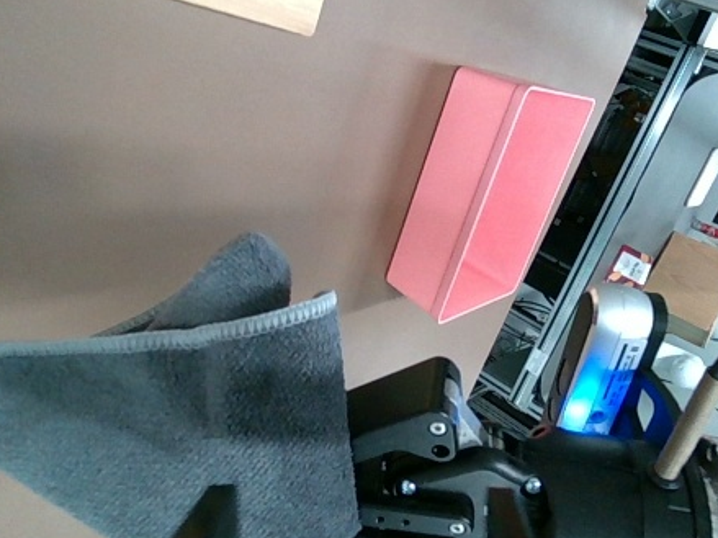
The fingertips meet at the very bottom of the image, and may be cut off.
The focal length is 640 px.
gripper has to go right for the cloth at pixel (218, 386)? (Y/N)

N

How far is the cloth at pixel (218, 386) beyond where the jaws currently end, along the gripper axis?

Around 1.0 in forward.

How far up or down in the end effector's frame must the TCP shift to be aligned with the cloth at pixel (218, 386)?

Move 1.1 in up.

